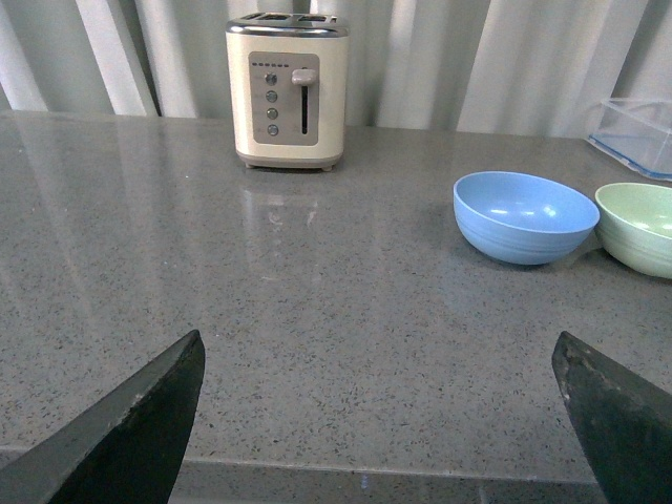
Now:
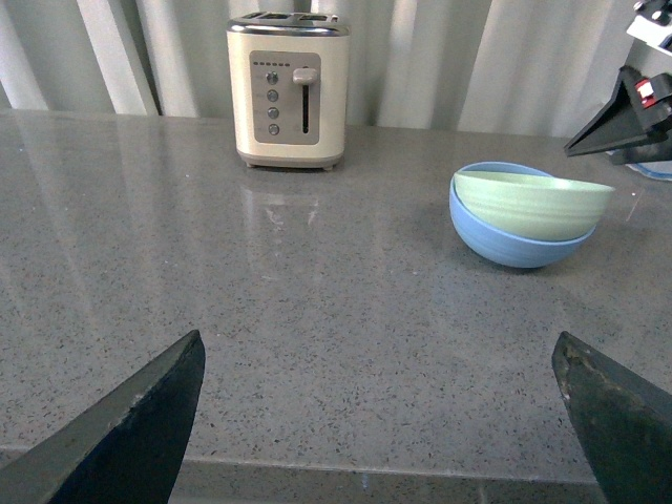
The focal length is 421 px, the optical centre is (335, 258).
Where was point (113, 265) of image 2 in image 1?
[113, 265]
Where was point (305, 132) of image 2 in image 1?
[304, 133]
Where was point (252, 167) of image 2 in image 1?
[251, 168]
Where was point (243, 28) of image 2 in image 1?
[242, 29]
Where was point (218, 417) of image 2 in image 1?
[217, 417]
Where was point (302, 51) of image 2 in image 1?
[301, 52]
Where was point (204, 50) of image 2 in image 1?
[203, 51]
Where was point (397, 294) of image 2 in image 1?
[396, 294]
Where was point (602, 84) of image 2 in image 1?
[601, 84]
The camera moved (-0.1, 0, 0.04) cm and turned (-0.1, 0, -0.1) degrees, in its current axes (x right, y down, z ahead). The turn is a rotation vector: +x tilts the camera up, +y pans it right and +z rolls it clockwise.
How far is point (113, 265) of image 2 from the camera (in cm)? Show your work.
In image 1: (113, 265)
Lens distortion: small
Corrected for the turn = (113, 265) rotated by (0.1, 0, 0.1) degrees = (113, 264)
Parallax in y = 264 - 265 = -1 px, too small to triangulate
Depth ≈ 38.4 cm
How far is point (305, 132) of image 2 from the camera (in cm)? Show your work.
In image 1: (304, 133)
Lens distortion: small
Corrected for the turn = (304, 133) rotated by (0.1, 0, 0.1) degrees = (304, 132)
Parallax in x = 304 - 305 = -1 px, too small to triangulate
Depth ≈ 53.8 cm
